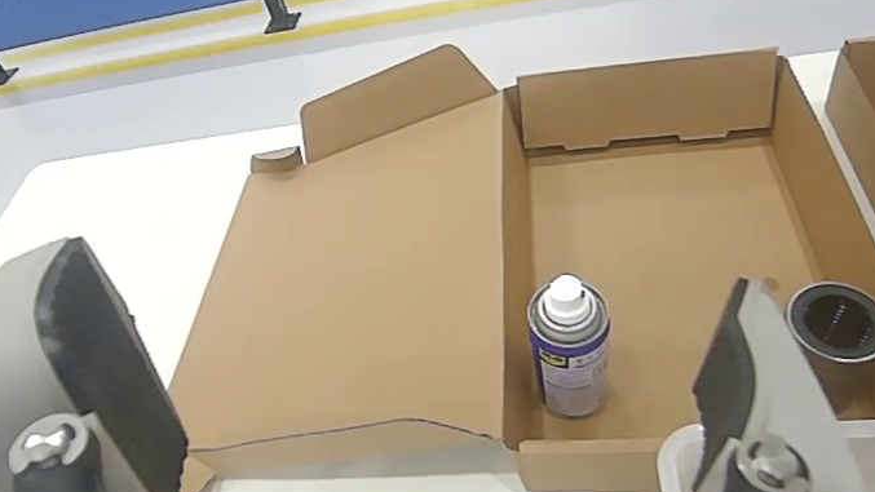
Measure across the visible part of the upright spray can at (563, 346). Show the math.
Actual span ~ 4.4 cm
Edge pixels: (529, 346), (610, 346)
Apparent span = 610 - 529 = 81 px
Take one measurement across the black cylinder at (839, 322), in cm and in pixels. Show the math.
Actual span ~ 5.2 cm
Edge pixels: (814, 283), (869, 369)
Apparent span = sqrt((869 - 814)**2 + (369 - 283)**2) = 102 px
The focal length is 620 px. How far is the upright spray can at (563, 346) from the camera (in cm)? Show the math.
Distance = focal length * actual span / apparent span = 620 * 4.4 / 81 = 33.7 cm
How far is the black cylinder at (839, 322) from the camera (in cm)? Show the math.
Distance = focal length * actual span / apparent span = 620 * 5.2 / 102 = 31.6 cm
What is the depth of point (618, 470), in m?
0.332
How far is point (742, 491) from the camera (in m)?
0.078
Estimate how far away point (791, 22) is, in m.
1.836
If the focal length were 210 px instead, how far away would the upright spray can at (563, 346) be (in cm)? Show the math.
Distance = focal length * actual span / apparent span = 210 * 4.4 / 81 = 11.4 cm
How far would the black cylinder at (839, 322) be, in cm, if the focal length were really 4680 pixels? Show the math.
Distance = focal length * actual span / apparent span = 4680 * 5.2 / 102 = 238.6 cm
